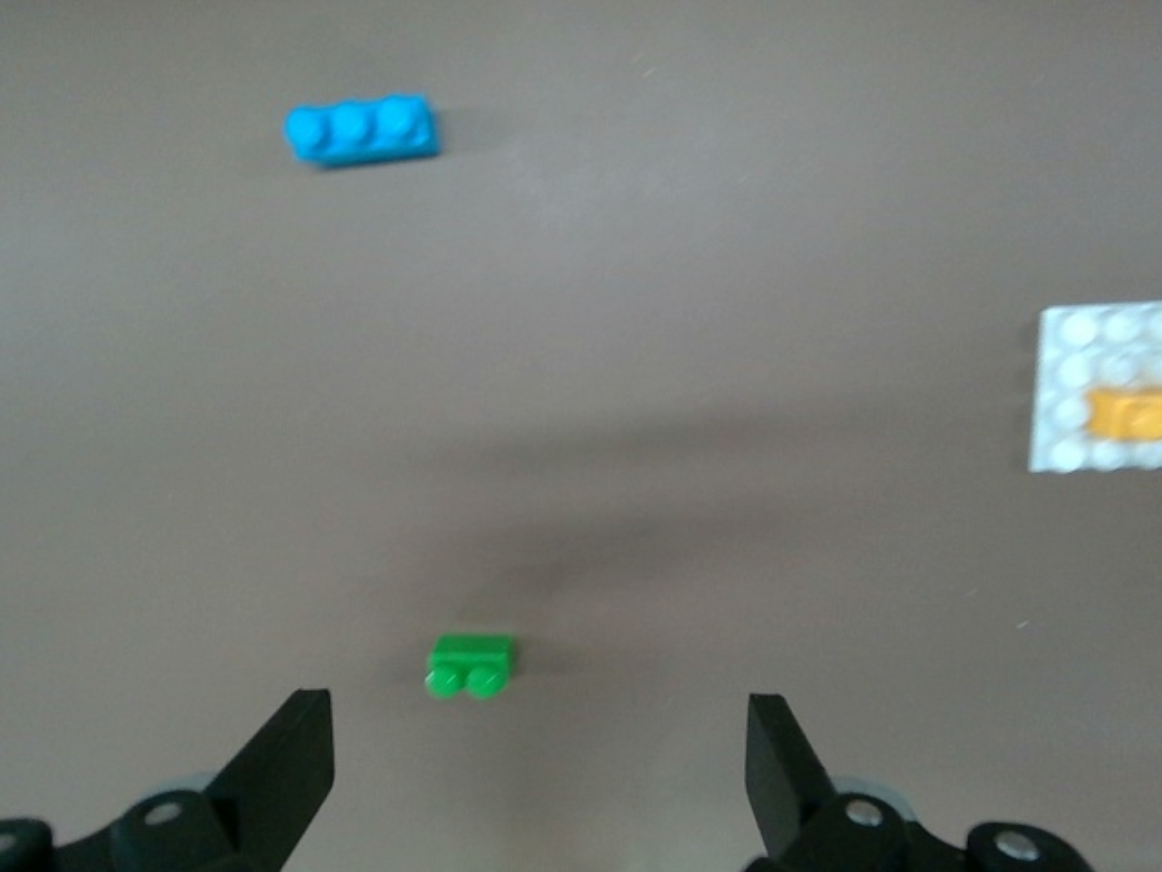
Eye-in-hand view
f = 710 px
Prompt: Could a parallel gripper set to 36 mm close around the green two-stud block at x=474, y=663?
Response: No.

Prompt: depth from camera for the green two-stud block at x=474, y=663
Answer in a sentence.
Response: Measured from the camera, the green two-stud block at x=474, y=663 is 570 mm away.

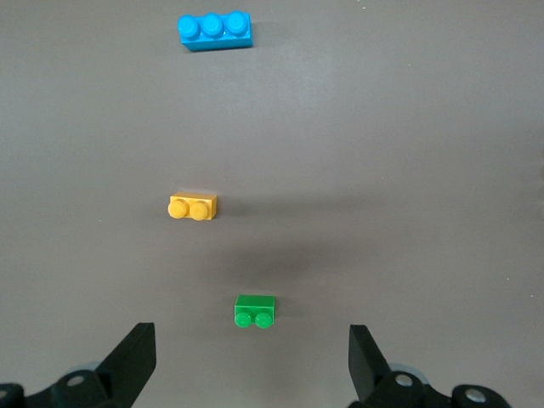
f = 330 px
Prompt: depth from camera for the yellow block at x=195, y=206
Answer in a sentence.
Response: Measured from the camera, the yellow block at x=195, y=206 is 477 mm away.

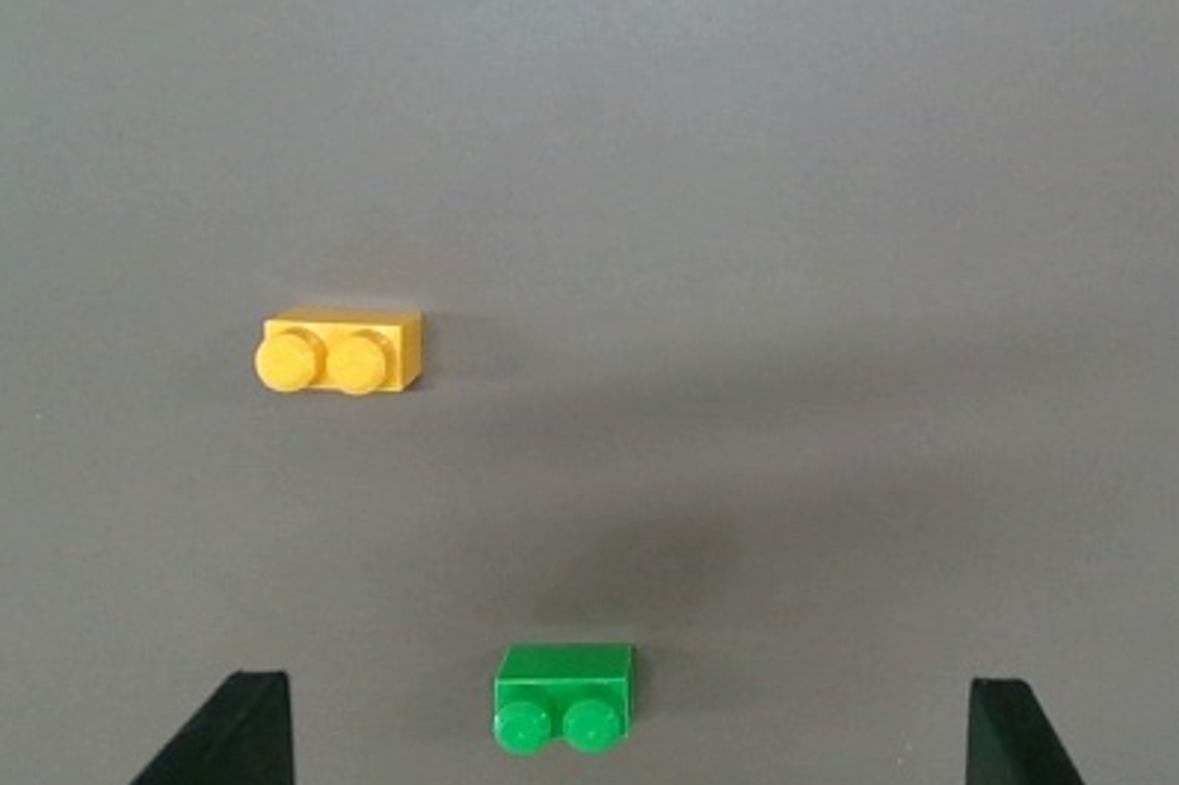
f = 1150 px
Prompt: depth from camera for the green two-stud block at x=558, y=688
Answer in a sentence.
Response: Measured from the camera, the green two-stud block at x=558, y=688 is 536 mm away.

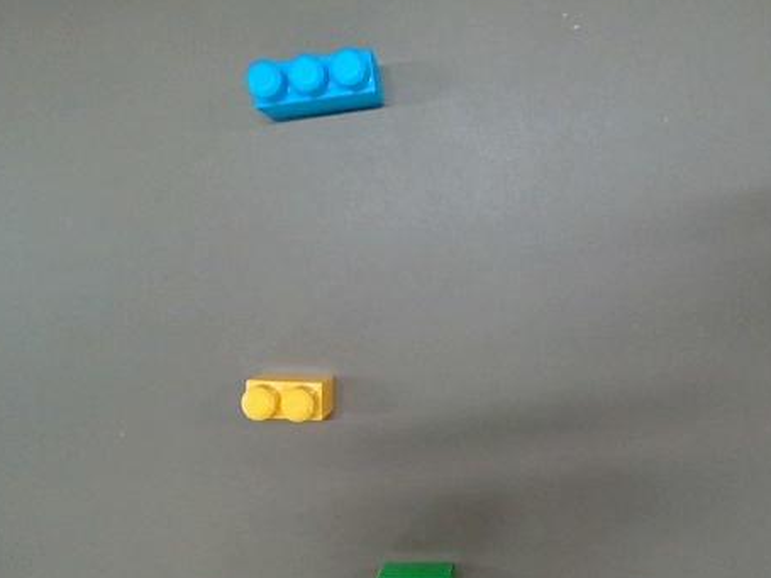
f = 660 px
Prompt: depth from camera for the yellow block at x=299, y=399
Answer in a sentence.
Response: Measured from the camera, the yellow block at x=299, y=399 is 517 mm away.

